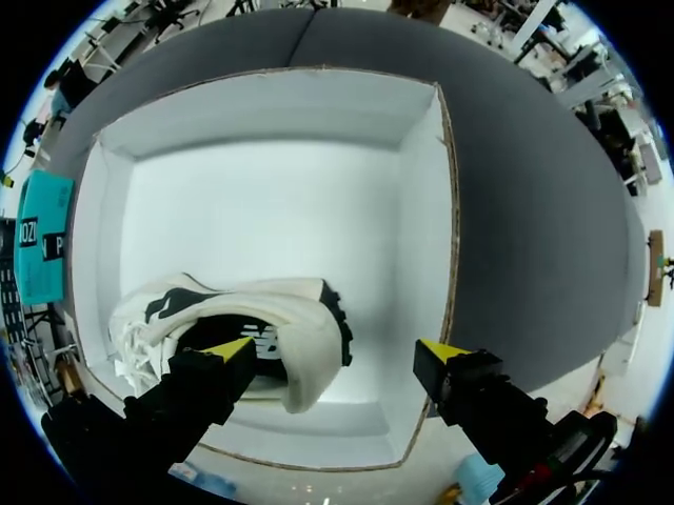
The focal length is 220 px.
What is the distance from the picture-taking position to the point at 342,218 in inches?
8.37

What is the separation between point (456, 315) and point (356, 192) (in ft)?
0.562

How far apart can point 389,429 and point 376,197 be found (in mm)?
226

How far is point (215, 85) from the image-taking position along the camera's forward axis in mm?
113

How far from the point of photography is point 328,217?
0.697 ft

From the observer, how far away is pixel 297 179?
213mm

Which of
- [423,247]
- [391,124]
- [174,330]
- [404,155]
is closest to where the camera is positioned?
[174,330]

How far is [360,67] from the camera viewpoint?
0.712ft

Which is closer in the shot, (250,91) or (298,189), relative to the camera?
(250,91)

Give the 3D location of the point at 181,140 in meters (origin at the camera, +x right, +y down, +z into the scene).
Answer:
(-0.193, -0.146, 0.196)

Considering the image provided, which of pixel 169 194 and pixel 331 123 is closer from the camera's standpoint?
pixel 331 123

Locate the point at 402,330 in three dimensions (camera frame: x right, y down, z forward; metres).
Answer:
(0.056, 0.062, 0.178)

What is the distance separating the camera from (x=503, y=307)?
218mm

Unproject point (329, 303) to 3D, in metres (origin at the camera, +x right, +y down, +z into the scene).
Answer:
(-0.008, 0.040, 0.195)

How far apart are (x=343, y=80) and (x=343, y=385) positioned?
27.7 centimetres

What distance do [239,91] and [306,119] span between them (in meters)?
0.072

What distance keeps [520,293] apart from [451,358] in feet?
0.801

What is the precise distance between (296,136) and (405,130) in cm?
11.4

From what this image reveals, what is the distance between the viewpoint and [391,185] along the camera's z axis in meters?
0.214

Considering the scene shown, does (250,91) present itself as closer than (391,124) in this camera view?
Yes

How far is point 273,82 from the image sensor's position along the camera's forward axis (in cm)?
12.2

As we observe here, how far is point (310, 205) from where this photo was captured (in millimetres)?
212

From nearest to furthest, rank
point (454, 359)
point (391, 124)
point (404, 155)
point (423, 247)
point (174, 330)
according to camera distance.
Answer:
point (454, 359), point (174, 330), point (423, 247), point (391, 124), point (404, 155)
